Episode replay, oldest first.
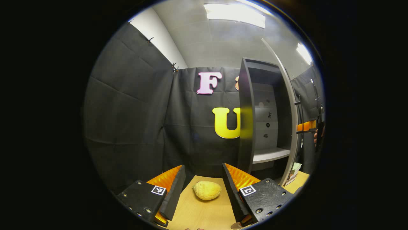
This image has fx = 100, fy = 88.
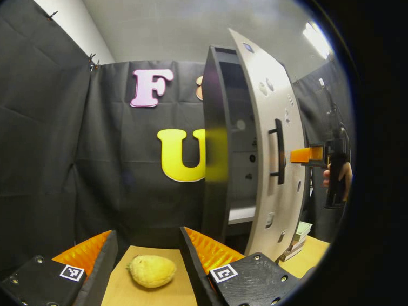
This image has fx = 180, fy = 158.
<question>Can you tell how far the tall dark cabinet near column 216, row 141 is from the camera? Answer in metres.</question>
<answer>0.590</answer>
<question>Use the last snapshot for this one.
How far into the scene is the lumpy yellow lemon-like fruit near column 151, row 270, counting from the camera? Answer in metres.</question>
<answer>0.438</answer>
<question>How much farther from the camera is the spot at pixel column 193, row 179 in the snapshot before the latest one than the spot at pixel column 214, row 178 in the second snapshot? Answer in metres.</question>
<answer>0.150</answer>
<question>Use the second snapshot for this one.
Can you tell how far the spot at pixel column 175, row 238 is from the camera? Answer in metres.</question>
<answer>0.824</answer>
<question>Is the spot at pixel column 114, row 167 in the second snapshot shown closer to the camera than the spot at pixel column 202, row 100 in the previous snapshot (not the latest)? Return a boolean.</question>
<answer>true</answer>
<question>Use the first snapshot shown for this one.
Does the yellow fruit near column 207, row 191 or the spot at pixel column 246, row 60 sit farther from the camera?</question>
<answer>spot at pixel column 246, row 60</answer>
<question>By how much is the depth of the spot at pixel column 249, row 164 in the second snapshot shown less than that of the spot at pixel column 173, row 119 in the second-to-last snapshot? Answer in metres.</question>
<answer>0.257</answer>
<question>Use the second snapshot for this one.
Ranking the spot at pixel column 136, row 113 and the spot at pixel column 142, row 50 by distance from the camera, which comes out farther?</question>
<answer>spot at pixel column 142, row 50</answer>
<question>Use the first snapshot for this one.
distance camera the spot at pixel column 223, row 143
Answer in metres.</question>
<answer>0.846</answer>
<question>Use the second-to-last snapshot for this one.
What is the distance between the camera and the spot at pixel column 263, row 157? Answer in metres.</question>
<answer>0.429</answer>
